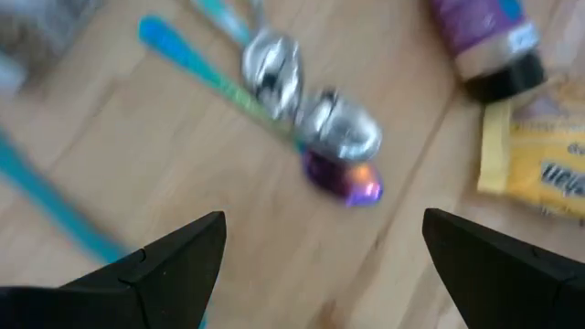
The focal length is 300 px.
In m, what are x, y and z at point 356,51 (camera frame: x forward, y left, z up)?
(0.207, -0.044, 0.081)

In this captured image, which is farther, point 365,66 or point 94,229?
point 365,66

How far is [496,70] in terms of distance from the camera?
0.195 meters

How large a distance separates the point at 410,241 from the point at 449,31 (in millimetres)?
152

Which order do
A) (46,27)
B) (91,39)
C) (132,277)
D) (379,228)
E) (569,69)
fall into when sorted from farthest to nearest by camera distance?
1. (569,69)
2. (379,228)
3. (91,39)
4. (46,27)
5. (132,277)

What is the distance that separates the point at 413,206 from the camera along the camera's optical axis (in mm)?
212

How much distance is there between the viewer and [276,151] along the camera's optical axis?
0.187m

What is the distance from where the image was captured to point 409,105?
0.709 ft

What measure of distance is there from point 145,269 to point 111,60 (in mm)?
148

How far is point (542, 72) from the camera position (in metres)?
0.195

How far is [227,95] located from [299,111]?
0.045 m

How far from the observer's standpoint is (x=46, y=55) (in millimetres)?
149

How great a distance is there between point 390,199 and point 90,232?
0.184m

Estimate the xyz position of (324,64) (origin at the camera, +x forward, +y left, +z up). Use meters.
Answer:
(0.200, -0.020, 0.069)

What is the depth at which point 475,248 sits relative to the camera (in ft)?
0.258

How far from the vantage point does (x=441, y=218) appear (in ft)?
0.310

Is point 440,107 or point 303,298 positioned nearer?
point 303,298
